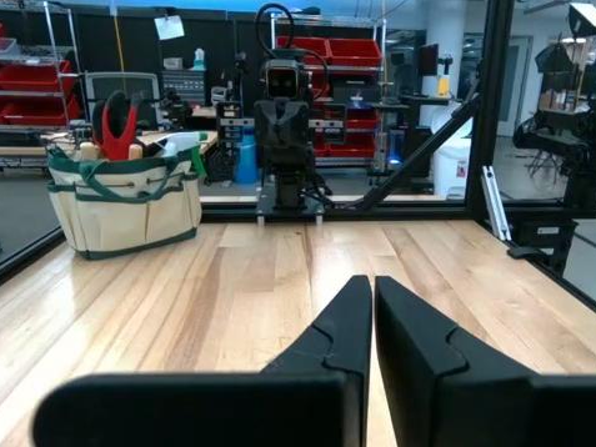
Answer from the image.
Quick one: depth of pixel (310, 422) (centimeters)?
~3.6 centimeters.

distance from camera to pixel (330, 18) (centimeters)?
~445.2 centimeters.

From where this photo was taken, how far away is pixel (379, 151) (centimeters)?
~434.3 centimeters.

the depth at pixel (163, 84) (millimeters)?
~4655 millimeters.

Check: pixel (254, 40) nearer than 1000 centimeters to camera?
Yes.

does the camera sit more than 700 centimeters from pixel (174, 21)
No.

